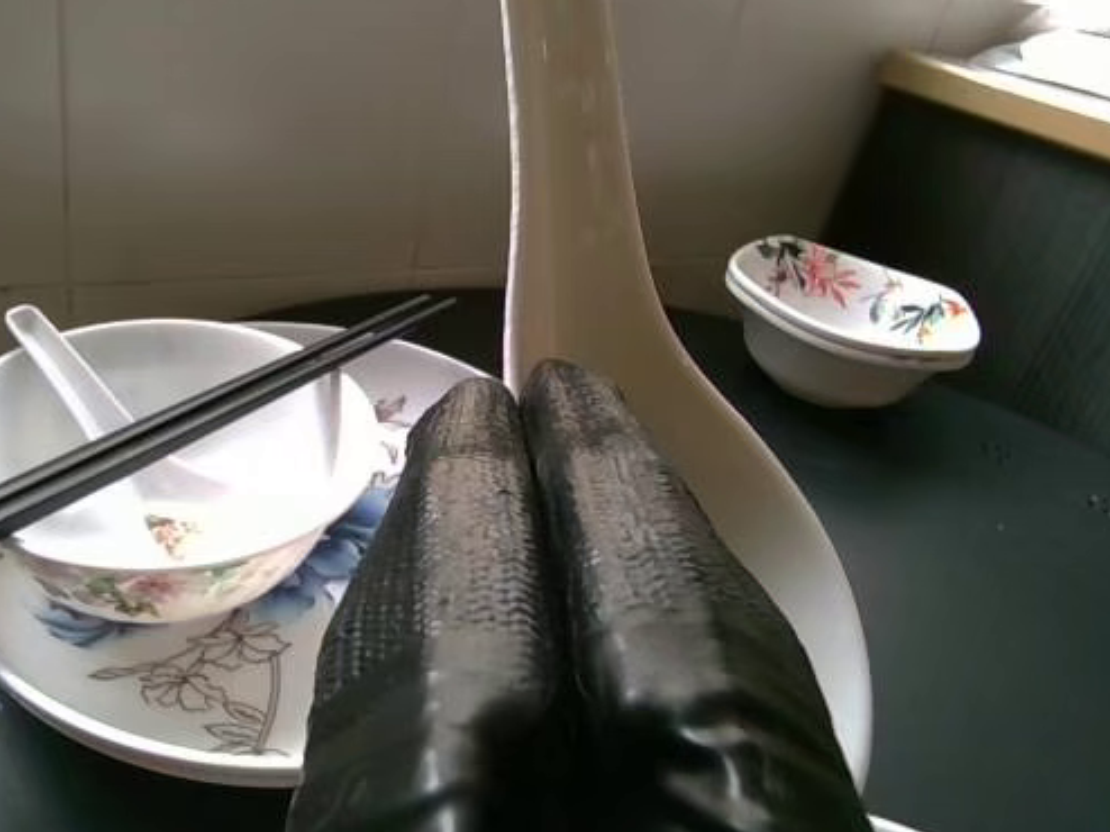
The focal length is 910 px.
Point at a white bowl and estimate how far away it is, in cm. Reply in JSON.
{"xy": [845, 304], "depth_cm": 52.5}
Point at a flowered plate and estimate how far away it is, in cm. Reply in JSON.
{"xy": [201, 700], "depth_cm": 25.4}
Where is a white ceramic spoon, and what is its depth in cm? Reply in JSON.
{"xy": [585, 306], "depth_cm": 12.2}
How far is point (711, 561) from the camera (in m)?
0.062
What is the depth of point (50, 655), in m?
0.253
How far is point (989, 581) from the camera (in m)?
0.383
